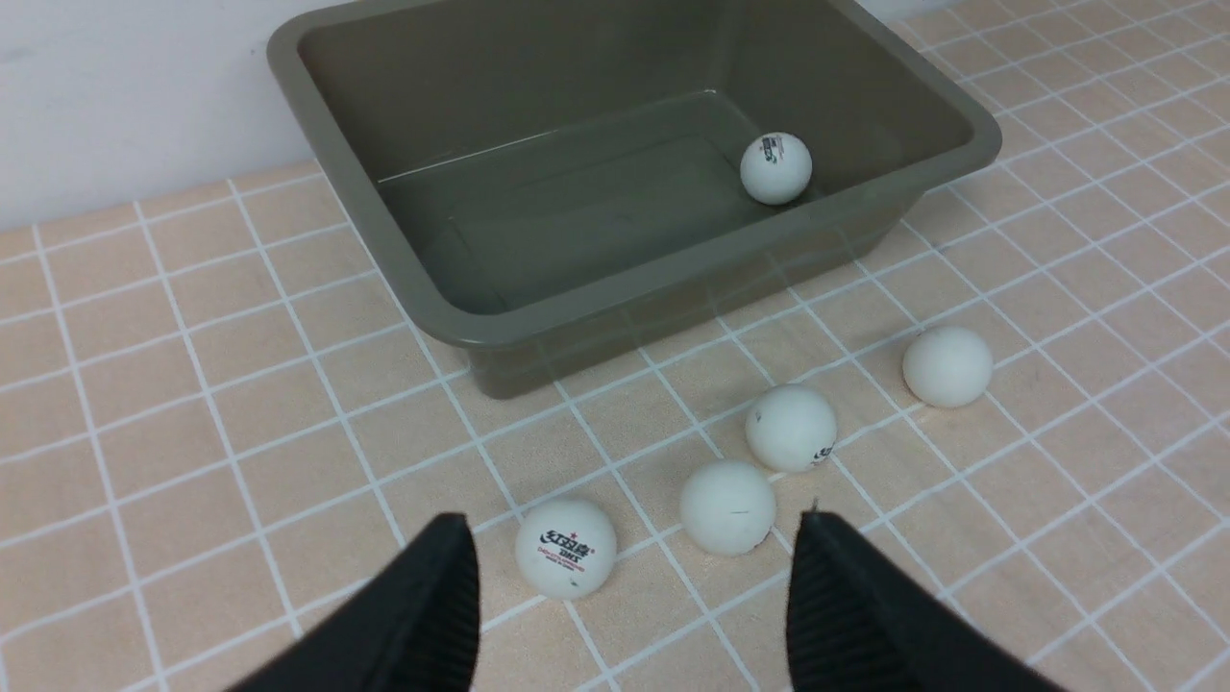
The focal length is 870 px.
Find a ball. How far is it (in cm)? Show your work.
Location: (565, 536)
Endpoints: (515, 549), (616, 549)
Apparent size = 616 - 515 = 101 px
Physical size ≈ 3.8 cm
Distance = focal length * physical size / apparent size = 870 * 3.8 / 101 = 32.7 cm
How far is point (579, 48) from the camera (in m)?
0.500
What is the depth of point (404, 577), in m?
0.094
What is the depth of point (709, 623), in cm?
34.2
